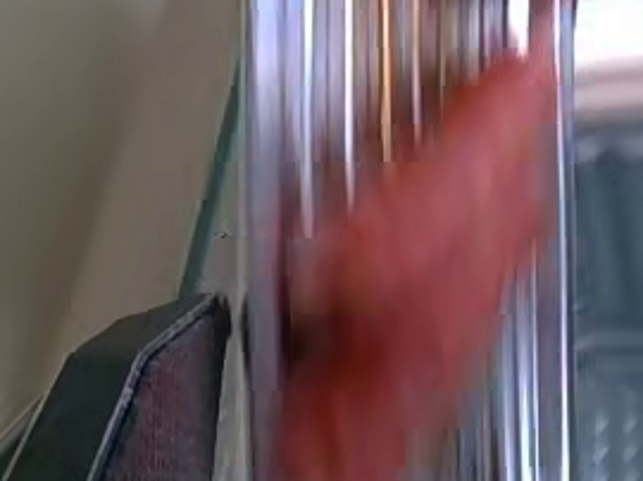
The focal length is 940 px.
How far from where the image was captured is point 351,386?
97 mm

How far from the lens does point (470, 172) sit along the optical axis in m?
0.131

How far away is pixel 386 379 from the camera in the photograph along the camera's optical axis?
98 mm

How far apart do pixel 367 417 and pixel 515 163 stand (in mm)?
64

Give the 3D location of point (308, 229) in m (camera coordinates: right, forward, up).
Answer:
(-0.001, 0.103, 0.001)

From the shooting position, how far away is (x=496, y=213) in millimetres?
135

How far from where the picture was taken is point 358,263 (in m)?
0.100

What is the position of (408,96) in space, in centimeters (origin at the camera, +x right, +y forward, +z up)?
(1.3, 13.6, 2.1)

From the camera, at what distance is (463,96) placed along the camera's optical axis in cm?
15.0

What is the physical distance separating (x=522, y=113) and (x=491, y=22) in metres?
0.020

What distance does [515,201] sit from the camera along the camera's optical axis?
0.477ft

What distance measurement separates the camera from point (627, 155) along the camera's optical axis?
15.08 inches

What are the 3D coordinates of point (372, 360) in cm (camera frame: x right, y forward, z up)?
(0.5, 9.8, -1.3)

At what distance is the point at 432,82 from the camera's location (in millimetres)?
145
